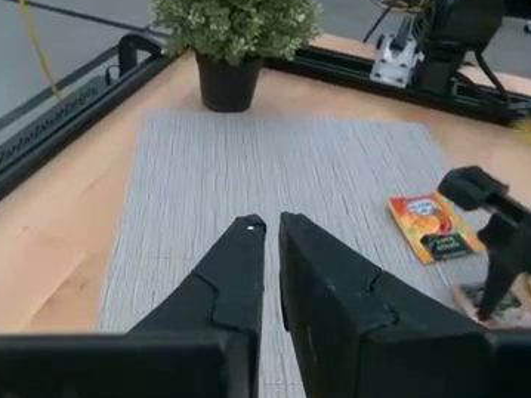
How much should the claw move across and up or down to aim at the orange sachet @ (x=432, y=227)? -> Right: 7.6 inches, down: 7.0 inches.
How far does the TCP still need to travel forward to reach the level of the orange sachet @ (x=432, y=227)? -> Approx. 12.1 inches.
